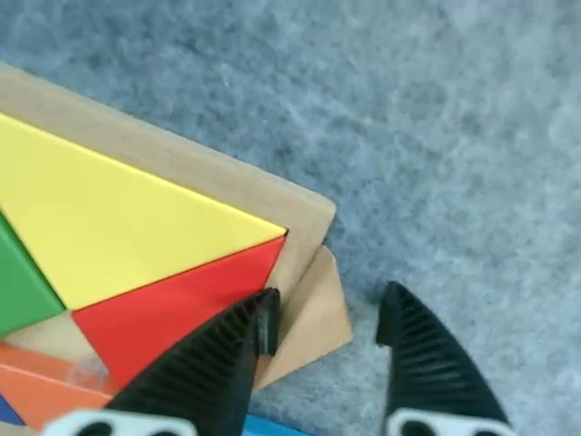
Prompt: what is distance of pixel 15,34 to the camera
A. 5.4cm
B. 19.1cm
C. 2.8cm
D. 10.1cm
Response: D

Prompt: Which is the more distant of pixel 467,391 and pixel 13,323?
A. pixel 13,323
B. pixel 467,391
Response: A

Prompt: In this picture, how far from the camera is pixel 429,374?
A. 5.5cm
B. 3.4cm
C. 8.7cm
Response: C

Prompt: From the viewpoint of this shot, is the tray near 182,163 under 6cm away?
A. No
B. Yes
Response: A

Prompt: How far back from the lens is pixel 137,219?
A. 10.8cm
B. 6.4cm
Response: A

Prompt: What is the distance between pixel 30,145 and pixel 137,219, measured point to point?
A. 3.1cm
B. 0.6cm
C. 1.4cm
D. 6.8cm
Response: A

